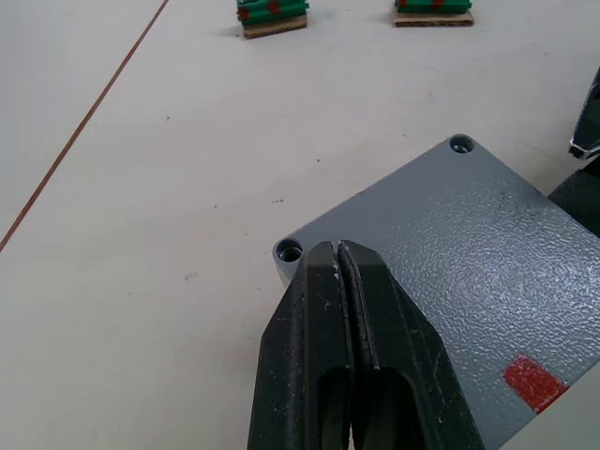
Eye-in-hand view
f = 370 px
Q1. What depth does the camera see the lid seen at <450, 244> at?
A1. Maybe 0.103 metres.

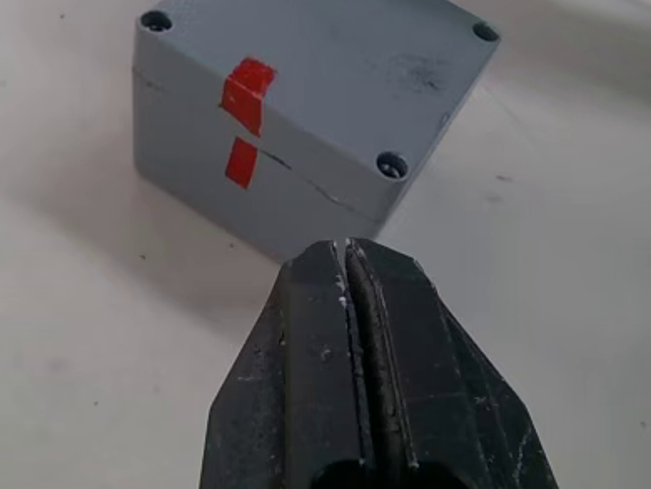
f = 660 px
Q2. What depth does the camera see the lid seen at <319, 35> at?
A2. Maybe 0.166 metres.

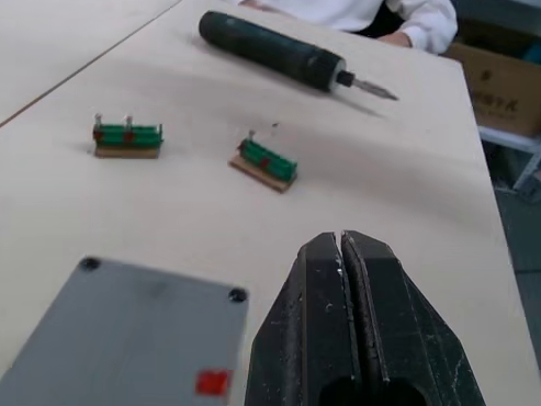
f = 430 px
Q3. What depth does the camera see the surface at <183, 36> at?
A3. Maybe 0.498 metres.

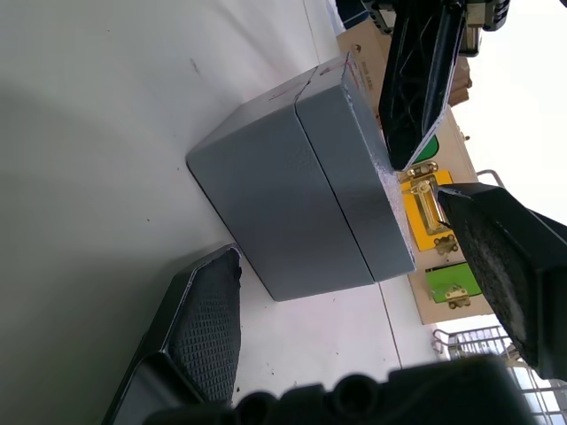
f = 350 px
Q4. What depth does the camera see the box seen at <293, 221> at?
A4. Maybe 0.113 metres.

